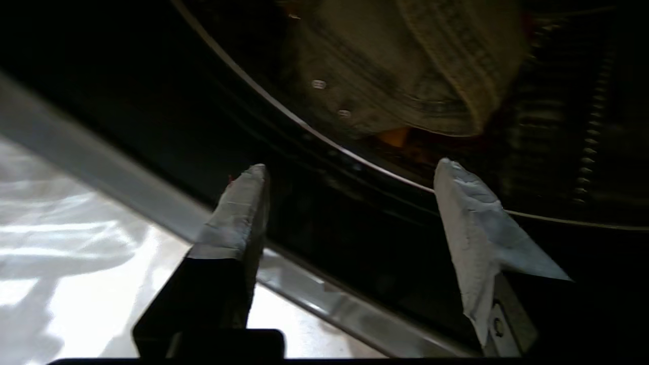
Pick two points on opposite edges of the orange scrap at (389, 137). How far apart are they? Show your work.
Actual span: about 2.5 cm
Endpoints: (376, 137), (406, 137)
Apparent span = 406 - 376 = 30 px
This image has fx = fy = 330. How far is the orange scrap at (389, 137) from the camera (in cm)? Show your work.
Distance from the camera = focal length * actual span / apparent span = 330 * 2.5 / 30 = 27.5 cm
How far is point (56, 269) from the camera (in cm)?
53.5
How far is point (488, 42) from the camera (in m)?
0.167
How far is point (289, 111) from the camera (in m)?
0.257
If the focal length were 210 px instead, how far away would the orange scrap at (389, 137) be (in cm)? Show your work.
Distance from the camera = focal length * actual span / apparent span = 210 * 2.5 / 30 = 17.5 cm
